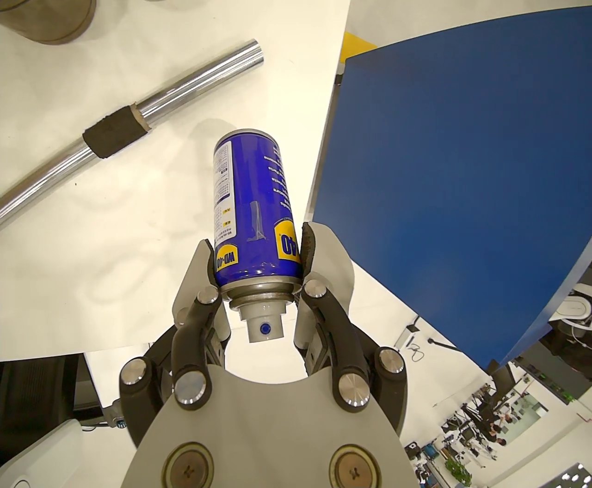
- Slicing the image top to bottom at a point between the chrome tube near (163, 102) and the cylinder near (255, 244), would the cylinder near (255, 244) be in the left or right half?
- right
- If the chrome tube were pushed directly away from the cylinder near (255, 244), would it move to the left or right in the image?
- left
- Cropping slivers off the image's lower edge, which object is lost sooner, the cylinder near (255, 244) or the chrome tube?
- the cylinder
